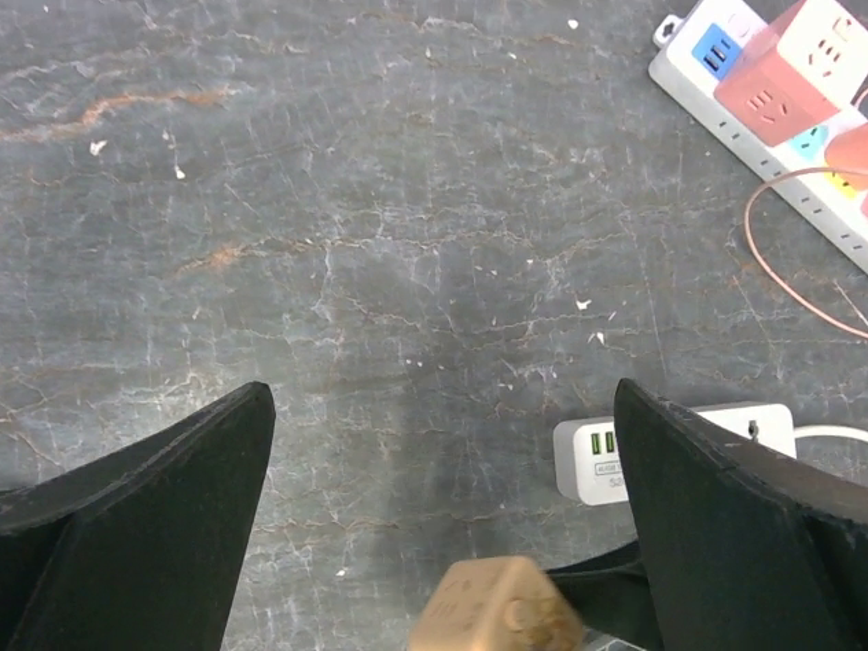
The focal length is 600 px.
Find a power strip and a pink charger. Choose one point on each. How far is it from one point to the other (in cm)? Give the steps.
Power strip: at (591, 482), depth ≈ 35.7 cm
Pink charger: at (805, 63), depth ≈ 35.3 cm
Gap across the image ≈ 28.3 cm
Depth gap = 35.7 - 35.3 = 0.4 cm
Straight-line distance = √(gap across the image² + depth gap²) = √(28.3² + 0.4²) = 28.3 cm
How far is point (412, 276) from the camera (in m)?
0.378
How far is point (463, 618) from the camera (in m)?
0.275
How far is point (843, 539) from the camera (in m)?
0.064
